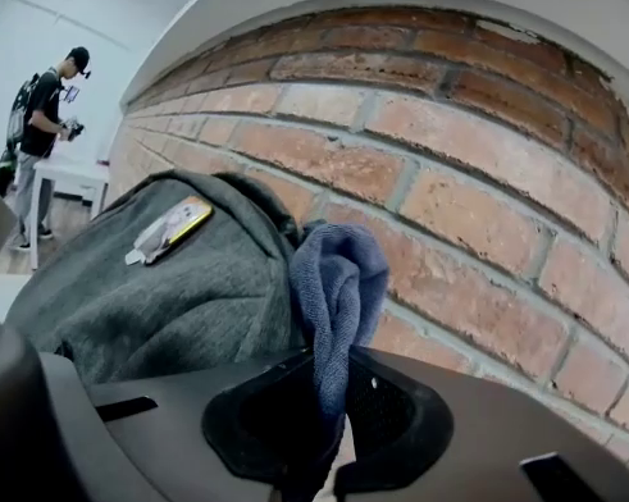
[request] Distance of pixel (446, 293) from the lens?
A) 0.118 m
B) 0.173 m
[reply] A)
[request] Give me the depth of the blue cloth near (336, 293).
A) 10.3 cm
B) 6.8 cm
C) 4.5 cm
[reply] A)
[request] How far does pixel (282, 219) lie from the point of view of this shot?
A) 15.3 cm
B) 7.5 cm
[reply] A)
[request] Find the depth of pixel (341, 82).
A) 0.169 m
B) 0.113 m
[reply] A)
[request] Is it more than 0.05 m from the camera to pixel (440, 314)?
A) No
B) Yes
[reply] B)
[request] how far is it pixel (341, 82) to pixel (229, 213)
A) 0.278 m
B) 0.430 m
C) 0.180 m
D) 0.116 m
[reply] C)
